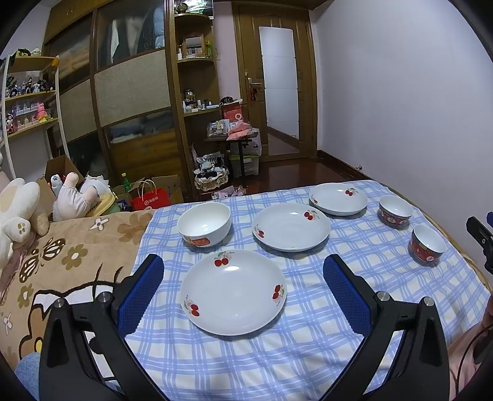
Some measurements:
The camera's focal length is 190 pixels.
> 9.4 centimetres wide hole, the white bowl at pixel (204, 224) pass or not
No
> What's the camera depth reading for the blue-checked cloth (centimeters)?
Approx. 19.7 centimetres
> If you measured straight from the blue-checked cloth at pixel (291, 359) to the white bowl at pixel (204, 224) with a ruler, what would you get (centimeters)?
Approx. 38.2 centimetres
